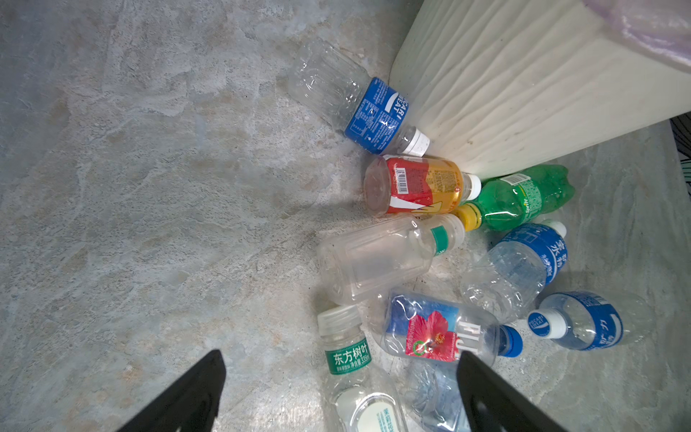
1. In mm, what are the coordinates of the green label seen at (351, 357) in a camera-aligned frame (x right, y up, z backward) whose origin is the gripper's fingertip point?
(10, -59, -115)
